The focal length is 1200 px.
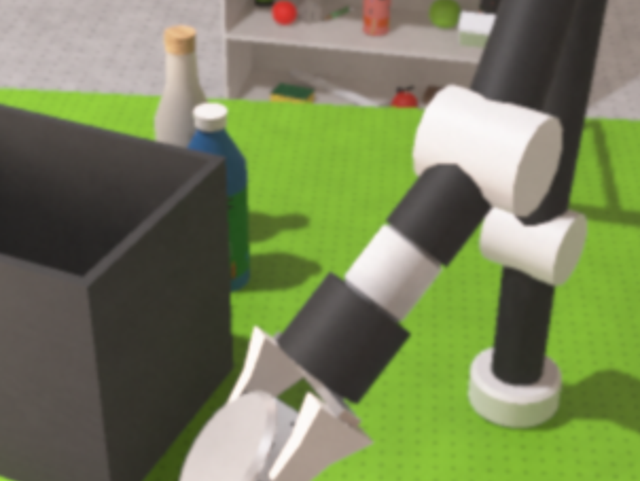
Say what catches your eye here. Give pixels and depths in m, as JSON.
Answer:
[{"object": "can", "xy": [238, 469], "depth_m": 0.678}]

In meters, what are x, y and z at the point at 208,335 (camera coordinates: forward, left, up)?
(1.036, 0.095, -0.082)

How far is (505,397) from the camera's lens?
3.350ft

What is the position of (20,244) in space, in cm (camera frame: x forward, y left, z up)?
(112.6, 27.5, -0.4)

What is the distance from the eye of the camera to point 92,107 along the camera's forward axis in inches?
60.40

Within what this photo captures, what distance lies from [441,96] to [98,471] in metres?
0.42

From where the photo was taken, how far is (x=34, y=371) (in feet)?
2.96

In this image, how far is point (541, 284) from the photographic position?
971 mm

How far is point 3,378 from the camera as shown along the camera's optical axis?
0.92m

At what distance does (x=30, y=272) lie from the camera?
2.778ft

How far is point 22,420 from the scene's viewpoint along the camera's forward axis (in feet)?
3.08

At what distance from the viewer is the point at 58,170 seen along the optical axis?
3.469ft
